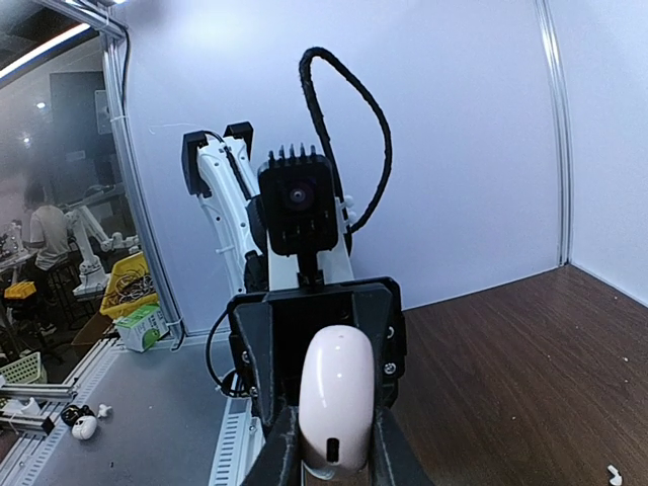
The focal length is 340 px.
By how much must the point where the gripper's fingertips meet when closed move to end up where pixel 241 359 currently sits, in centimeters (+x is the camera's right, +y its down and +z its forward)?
(-5.3, 1.5, 9.7)

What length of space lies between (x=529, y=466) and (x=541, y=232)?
2.102ft

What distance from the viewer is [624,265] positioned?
57.6 cm

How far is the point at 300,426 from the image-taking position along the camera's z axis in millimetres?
79

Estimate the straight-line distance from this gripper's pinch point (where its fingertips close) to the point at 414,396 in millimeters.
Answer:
440

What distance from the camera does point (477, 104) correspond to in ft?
2.223

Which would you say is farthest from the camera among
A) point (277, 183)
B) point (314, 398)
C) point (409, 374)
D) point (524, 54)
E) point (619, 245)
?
point (524, 54)

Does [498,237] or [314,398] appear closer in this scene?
[314,398]

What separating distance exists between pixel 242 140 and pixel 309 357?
380 mm

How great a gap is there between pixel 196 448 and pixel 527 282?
0.753 metres

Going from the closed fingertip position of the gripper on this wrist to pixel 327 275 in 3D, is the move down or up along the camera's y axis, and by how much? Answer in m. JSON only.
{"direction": "up", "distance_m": 0.034}

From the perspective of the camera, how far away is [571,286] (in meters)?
0.646

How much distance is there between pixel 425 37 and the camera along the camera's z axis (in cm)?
62.9

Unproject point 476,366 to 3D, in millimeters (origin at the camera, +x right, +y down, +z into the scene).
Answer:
(242, 205, 503)

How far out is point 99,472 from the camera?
14.21 inches

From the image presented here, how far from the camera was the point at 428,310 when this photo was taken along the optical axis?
70.3 cm

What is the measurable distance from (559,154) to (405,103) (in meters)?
0.435

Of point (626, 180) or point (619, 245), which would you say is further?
point (619, 245)

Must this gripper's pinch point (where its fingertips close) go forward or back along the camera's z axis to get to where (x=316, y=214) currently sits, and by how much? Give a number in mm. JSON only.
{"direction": "forward", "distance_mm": 74}

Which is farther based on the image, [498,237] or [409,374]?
[498,237]

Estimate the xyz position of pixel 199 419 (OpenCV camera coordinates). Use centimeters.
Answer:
(-21.1, 29.2, 48.3)

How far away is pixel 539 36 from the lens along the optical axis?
2.094 feet

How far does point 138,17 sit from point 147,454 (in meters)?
0.837

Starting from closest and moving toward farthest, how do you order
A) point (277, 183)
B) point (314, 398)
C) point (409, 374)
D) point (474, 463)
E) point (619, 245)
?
point (314, 398)
point (277, 183)
point (474, 463)
point (409, 374)
point (619, 245)

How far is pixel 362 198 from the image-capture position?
71.1cm

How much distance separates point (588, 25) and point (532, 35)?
0.154 m

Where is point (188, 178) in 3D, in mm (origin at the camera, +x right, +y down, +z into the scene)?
(-192, -85, 441)
